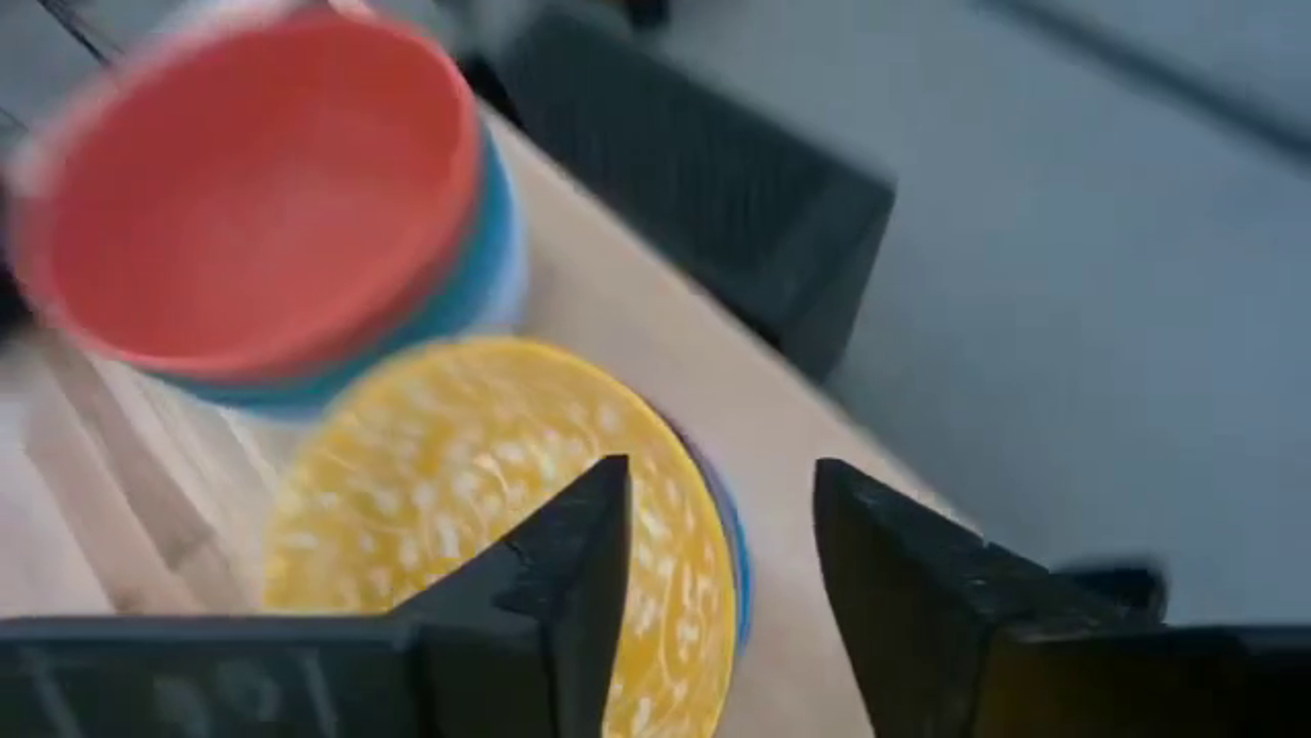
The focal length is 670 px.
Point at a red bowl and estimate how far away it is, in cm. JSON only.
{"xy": [259, 185], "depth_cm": 26.2}
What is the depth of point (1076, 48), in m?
1.437
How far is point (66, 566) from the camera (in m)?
0.467
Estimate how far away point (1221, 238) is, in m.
1.256
